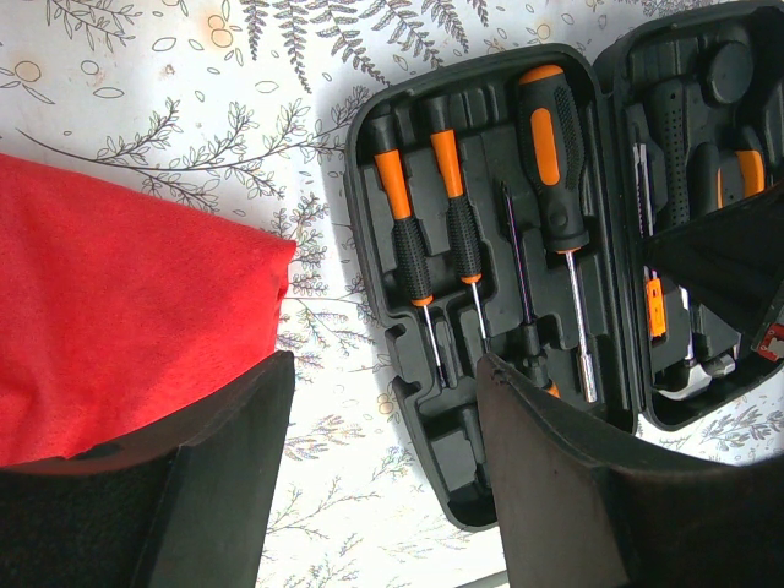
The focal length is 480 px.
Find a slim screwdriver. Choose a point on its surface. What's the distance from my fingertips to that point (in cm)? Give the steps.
Where the fingertips would meet: pixel (382, 361), depth ≈ 14.9 cm
Slim screwdriver: pixel (409, 248), depth ≈ 23.5 cm
Ahead = object depth - fingertip depth = 23.5 - 14.9 = 8.6 cm
Right of the fingertips ≈ 1.1 cm
Down from the fingertips ≈ -4.5 cm
Straight-line distance = √(ahead² + right² + down²) = √(8.6² + 1.1² + (-4.5)²) = 9.8 cm
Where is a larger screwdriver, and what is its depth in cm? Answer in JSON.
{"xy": [548, 119], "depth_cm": 23.9}
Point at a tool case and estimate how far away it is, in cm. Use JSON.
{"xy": [668, 91], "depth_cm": 27.6}
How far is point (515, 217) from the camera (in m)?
0.26
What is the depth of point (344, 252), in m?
0.25
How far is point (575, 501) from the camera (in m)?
0.07
